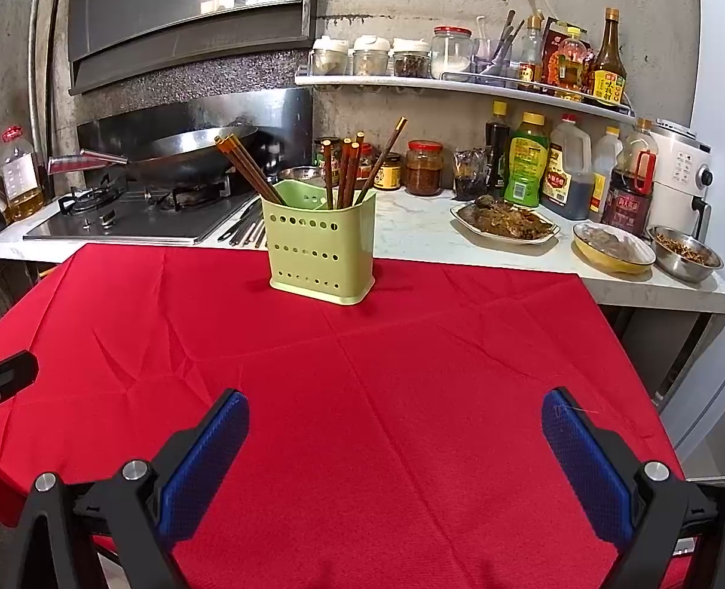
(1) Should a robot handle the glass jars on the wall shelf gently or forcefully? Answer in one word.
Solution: Gently
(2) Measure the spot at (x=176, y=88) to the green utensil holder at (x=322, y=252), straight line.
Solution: 86.1 cm
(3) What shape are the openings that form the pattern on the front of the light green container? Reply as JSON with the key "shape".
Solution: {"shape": "round"}
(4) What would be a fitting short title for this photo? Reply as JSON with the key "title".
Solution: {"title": "Robot Grippers at a Kitchen Table"}
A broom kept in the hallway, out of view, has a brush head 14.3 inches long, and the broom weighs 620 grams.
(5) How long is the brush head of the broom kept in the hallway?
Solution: The broom's brush head is 14.3 inches long.
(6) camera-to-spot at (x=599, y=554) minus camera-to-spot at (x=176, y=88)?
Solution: -67.6 cm
